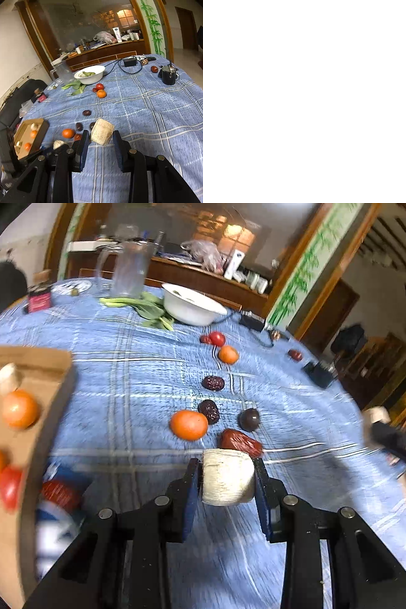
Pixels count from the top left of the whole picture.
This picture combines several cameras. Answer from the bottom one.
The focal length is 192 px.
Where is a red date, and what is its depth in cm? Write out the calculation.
Pixel: (239, 442)
Opposite edges: (219, 436), (263, 450)
Size in the image = √((263 - 219)² + (450 - 436)²) = 46 px
Real size ≈ 4.5 cm
Distance = focal length · real size / size in the image = 192 · 4.5 / 46 = 18.8 cm
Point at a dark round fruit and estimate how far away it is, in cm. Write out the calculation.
Pixel: (249, 420)
Opposite edges: (237, 420), (260, 420)
Size in the image = 260 - 237 = 23 px
Real size ≈ 2.7 cm
Distance = focal length · real size / size in the image = 192 · 2.7 / 23 = 22.5 cm
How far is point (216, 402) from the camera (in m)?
0.22
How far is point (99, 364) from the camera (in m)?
0.19
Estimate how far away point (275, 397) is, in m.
0.29
